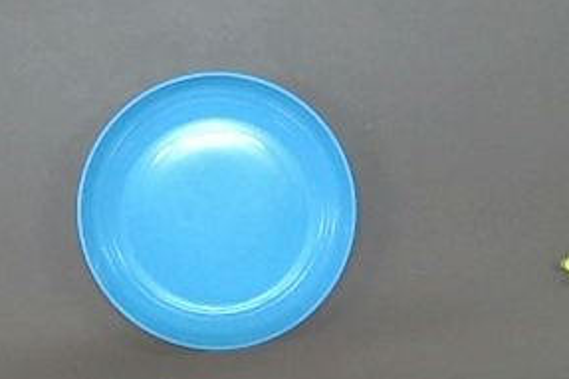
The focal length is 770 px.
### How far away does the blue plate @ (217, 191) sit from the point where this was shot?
Approximately 56.3 cm.

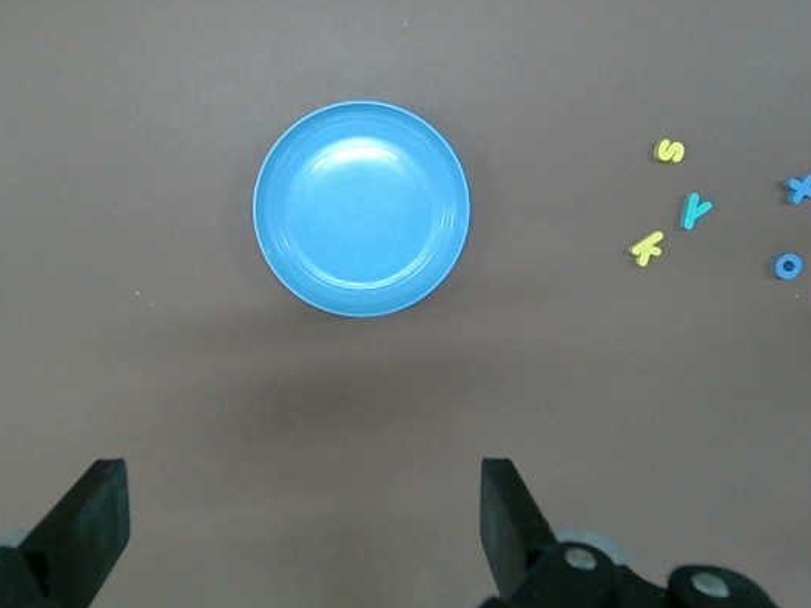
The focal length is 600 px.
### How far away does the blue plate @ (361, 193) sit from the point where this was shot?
Approximately 56.3 cm.

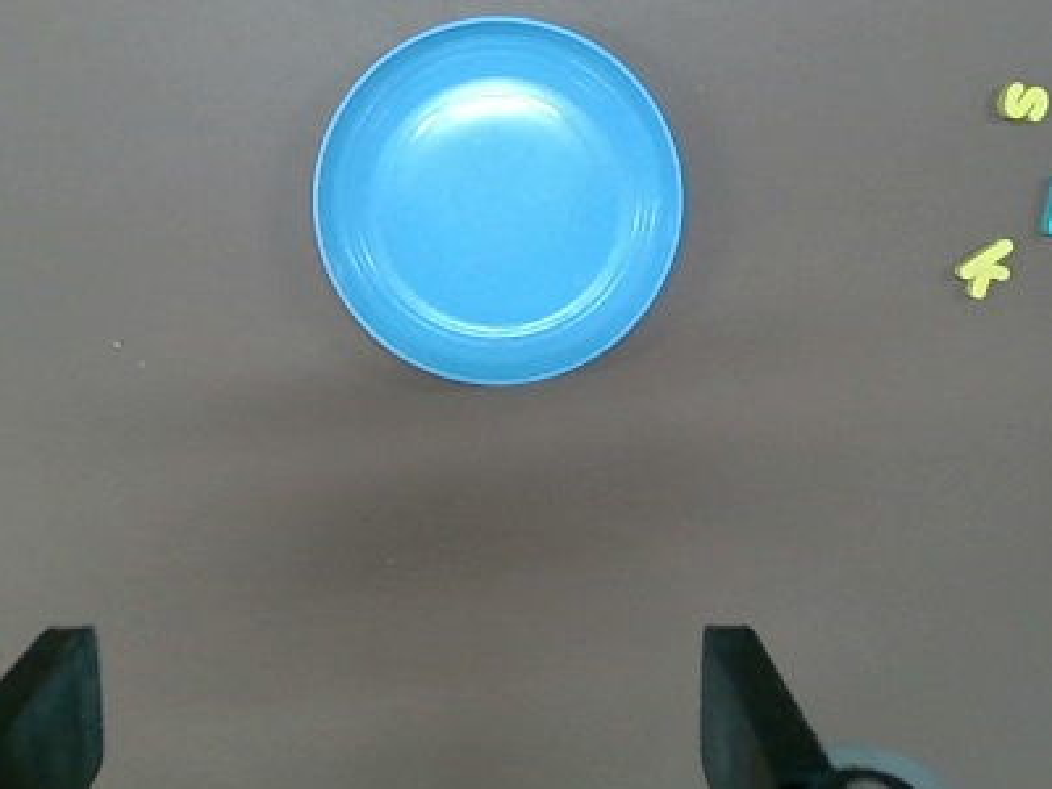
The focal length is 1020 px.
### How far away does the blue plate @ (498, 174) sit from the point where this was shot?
Approximately 56.3 cm.

